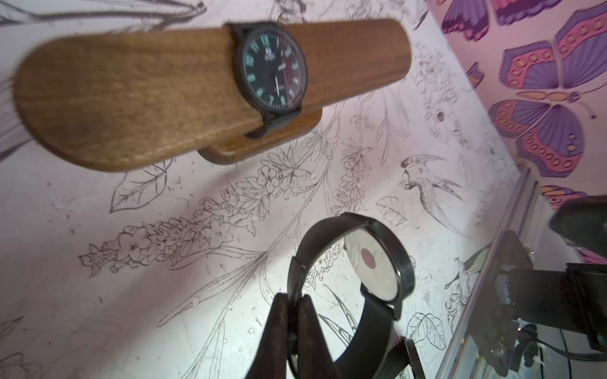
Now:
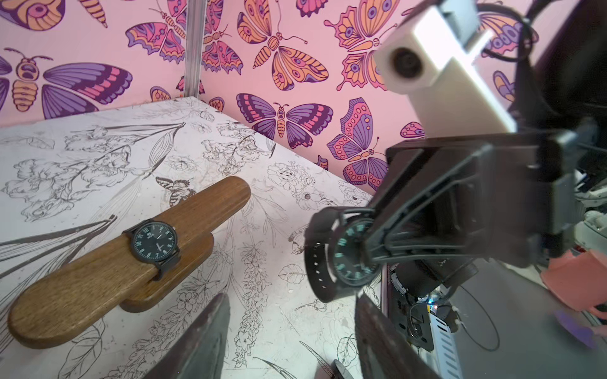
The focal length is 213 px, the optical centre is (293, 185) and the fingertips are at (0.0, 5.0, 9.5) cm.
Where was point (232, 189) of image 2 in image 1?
[391, 46]
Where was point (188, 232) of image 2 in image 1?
[318, 85]
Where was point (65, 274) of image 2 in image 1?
[120, 51]
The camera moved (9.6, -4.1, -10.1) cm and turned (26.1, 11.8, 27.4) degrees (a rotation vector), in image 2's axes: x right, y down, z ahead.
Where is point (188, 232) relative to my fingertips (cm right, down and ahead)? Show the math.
Same point in image 1: (318, 85)
Lens distortion: small
Without the rotation = (318, 85) rotated by (-26.1, -11.8, -27.4) degrees = (252, 195)
Parallax in x = 252 - 188 = 64 px
Pixels from centre = 252 - 293 = -41 px
Depth = (focal length × move right - pixels from centre × move ahead) / parallax = (213 × 9.6 - (-41) × (-10.1)) / 64 = (2044.8 - 414.1) / 64 = 1630.7 / 64 = 25.5 cm
Right of the camera ≈ -12.6 cm
Down from the camera ≈ 5.3 cm
Offset = (right, down, depth) - fingertips = (-12.6, 5.3, 25.5) - (0.0, 5.0, 9.5) = (-12.6, 0.3, 16.0) cm
Would the fingertips close on that exact spot? no
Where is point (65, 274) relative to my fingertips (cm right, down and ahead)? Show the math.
Same point in image 1: (120, 51)
Lens distortion: small
Without the rotation = (120, 51) rotated by (-26.1, -11.8, -27.4) degrees = (26, 256)
Parallax in x = 26 - 65 = -39 px
Pixels from centre = 26 - 293 = -267 px
Depth = (focal length × move right - pixels from centre × move ahead) / parallax = (213 × 9.6 - (-267) × (-10.1)) / (-39) = (2044.8 - 2696.7) / (-39) = -651.9 / (-39) = 16.7 cm
Right of the camera ≈ -17.9 cm
Down from the camera ≈ 6.6 cm
Offset = (right, down, depth) - fingertips = (-17.9, 6.6, 16.7) - (0.0, 5.0, 9.5) = (-17.9, 1.6, 7.2) cm
Would the fingertips close on that exact spot? no
